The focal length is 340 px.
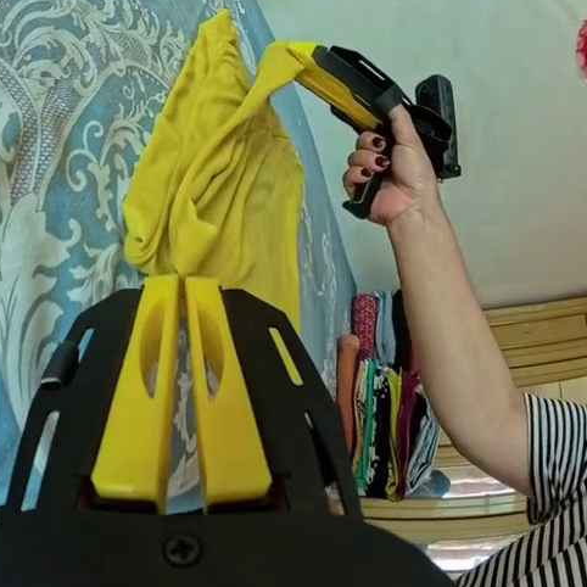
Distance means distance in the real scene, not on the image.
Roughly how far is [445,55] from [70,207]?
1314 mm

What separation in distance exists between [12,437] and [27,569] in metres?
0.134

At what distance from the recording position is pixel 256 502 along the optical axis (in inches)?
2.50

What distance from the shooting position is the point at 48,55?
158 millimetres

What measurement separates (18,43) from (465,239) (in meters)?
2.003

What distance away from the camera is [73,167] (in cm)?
18.7

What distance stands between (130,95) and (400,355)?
1.808 m

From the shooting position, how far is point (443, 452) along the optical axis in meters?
2.091

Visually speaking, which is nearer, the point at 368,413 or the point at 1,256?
the point at 1,256

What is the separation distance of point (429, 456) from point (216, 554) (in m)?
1.835

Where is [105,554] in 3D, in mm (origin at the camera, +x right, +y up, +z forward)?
(-26, -43, 40)

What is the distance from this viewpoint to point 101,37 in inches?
8.52

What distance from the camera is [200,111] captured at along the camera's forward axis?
0.349 metres

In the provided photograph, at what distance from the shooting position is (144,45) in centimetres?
28.2

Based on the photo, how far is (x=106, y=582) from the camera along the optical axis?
0.036 metres

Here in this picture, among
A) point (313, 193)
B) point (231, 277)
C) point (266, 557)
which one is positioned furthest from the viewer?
point (313, 193)

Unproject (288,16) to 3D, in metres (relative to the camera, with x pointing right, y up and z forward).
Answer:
(0.051, 0.867, 0.897)

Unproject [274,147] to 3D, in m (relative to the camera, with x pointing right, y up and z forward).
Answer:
(-0.023, 0.257, 0.584)

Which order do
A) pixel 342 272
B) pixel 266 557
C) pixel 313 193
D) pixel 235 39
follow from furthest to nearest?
pixel 342 272, pixel 313 193, pixel 235 39, pixel 266 557

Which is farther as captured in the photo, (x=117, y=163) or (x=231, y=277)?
(x=231, y=277)

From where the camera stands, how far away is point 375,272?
81.52 inches

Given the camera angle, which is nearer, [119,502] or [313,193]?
[119,502]

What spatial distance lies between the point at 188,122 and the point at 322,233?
0.895 meters
